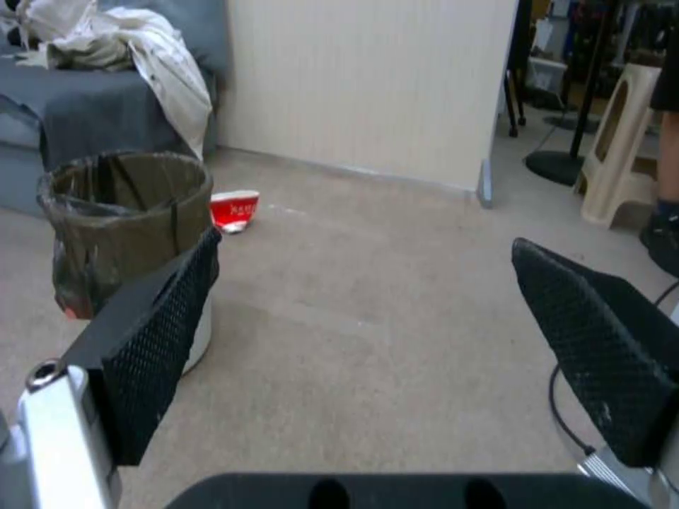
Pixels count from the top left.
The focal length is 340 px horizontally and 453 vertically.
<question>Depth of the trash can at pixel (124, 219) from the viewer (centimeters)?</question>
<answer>46.2 cm</answer>
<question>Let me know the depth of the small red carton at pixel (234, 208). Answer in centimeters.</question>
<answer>100.2 cm</answer>
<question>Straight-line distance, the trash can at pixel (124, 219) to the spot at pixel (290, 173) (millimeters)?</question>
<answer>965 mm</answer>
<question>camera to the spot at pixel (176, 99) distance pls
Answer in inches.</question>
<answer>46.8 in</answer>
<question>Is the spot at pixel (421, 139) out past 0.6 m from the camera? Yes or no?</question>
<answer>yes</answer>
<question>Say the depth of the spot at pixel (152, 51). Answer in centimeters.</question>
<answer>116.1 cm</answer>
